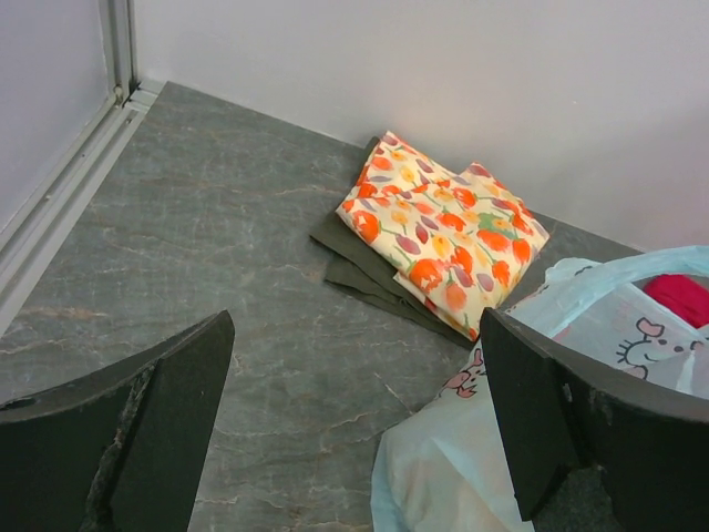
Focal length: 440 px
Operator: which is nearer, point <562, 239> or point <17, 353>
Reply in plain English.
Robot: The nearer one is point <17, 353>.
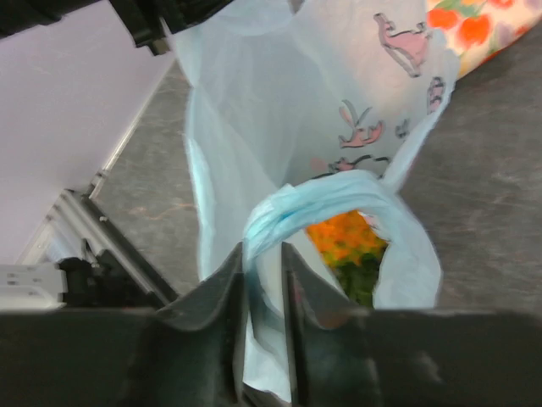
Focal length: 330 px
Operator: which is nearer, point <147, 325> or point <175, 103>
Reply in plain English.
Robot: The nearer one is point <147, 325>.
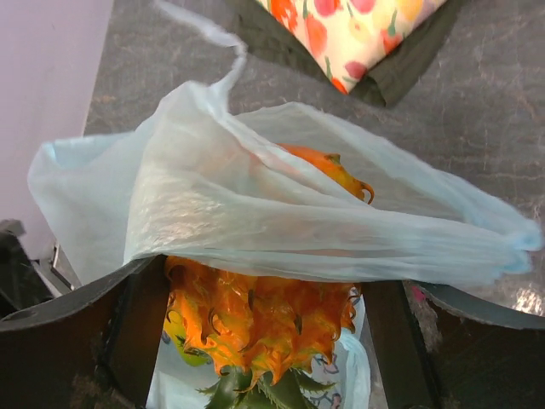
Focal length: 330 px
Operator: which is nearer, point <298, 296> or point <92, 387>
Reply in plain English.
Robot: The nearer one is point <92, 387>.
